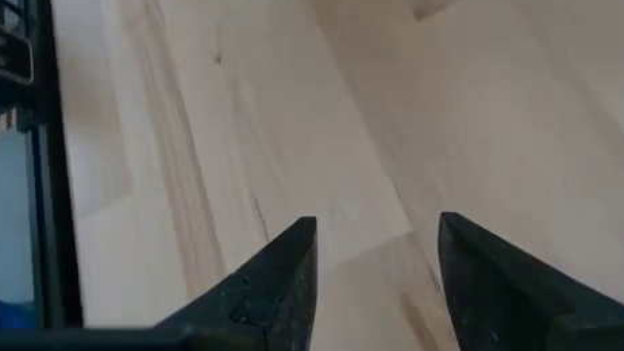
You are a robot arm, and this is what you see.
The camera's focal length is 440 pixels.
Q1. Tell me the distance from the camera to the spot at pixel [62, 110]. A rough figure will do. Say it as you would aloud.
A1. Thirty-one centimetres.

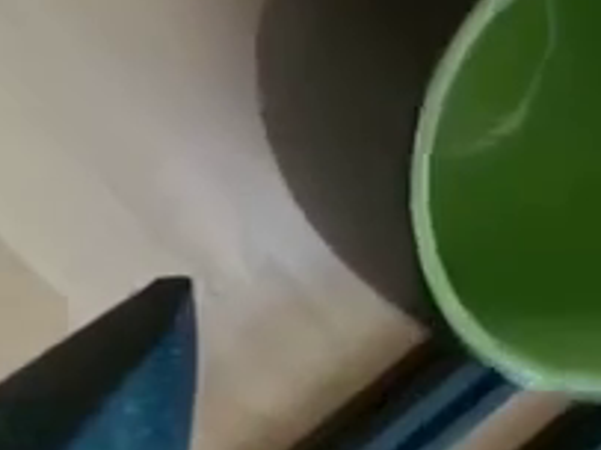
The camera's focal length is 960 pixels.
Q2. Tell me the distance from the camera to the spot at pixel [315, 333]. A rough figure will do. Say it as you would aloud.
A2. Twenty-six centimetres.

